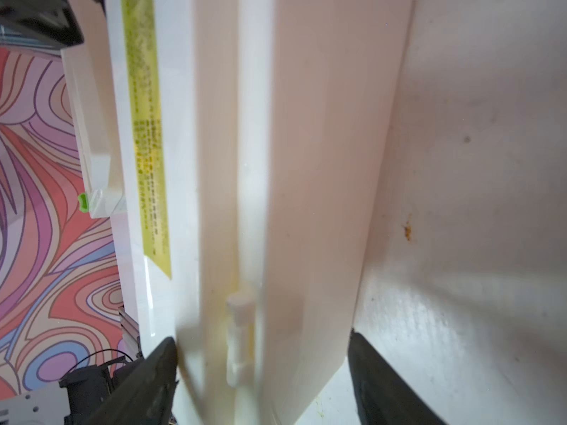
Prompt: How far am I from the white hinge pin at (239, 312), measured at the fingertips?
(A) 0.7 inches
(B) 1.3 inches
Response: B

